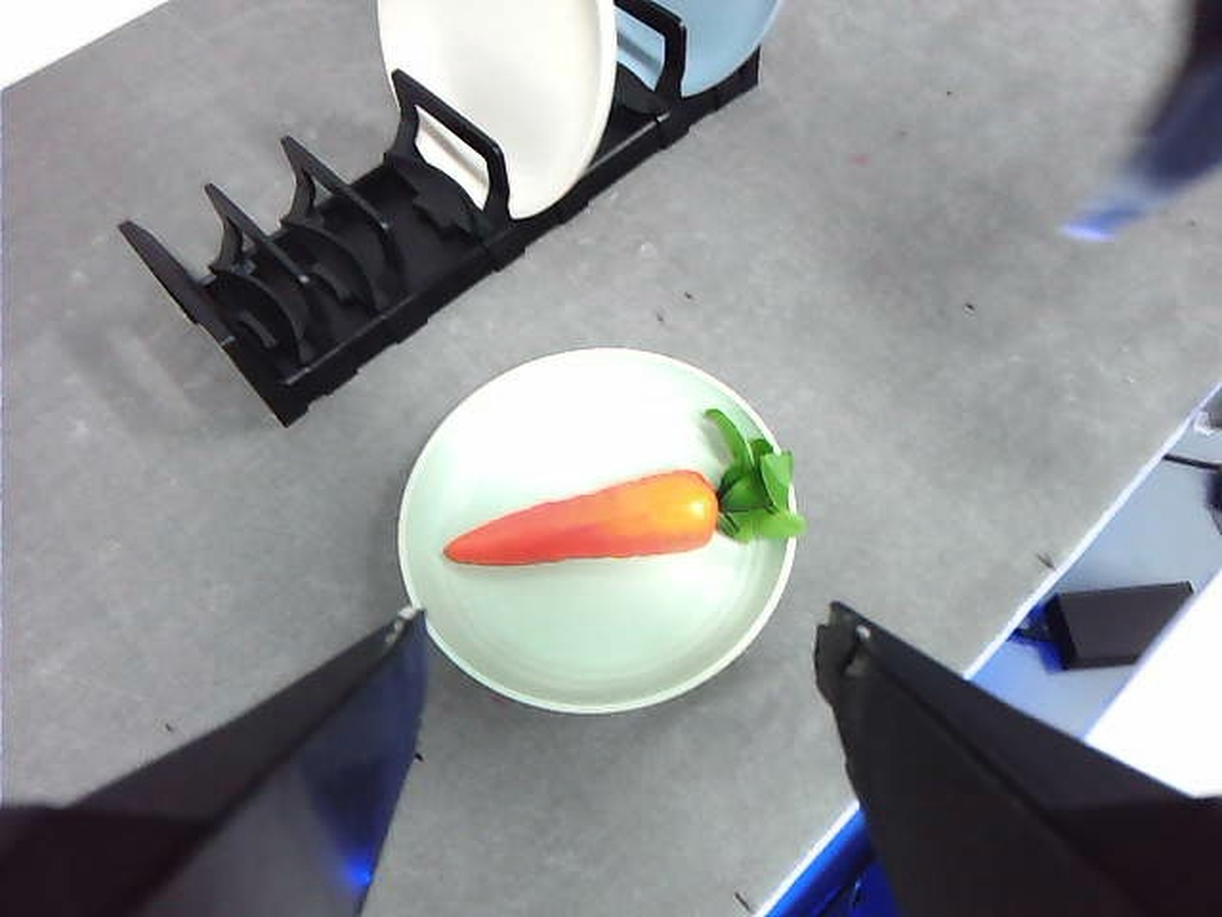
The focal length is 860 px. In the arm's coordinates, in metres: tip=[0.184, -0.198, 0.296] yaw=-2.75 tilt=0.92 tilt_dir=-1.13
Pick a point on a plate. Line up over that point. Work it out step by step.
Plate: pixel (573, 648)
Going straight down, the gripper lands at: (673, 880)
Gap right in the picture ≈ -0.045 m
Gap up in the picture ≈ 0.102 m
Picture right, in the arm's axes = (cos(yaw), sin(yaw)) = (cos(-2.75), sin(-2.75)) = (-0.924, -0.382)
Picture up, in the arm's axes = (-sin(yaw), cos(yaw)) = (0.382, -0.924)
Move = gap right × picture right + gap up × picture up = -0.045 × (-0.924, -0.382) + 0.102 × (0.382, -0.924) = (0.081, -0.077) m
Target = tip + move = (0.184, -0.198) + (0.081, -0.077) = (0.265, -0.275) m
Length of the move = √(0.081² + (-0.077)²) = 0.112 m
Lined up before the move (within 0.02 m)? 0.112 ≥ 0.02, so no
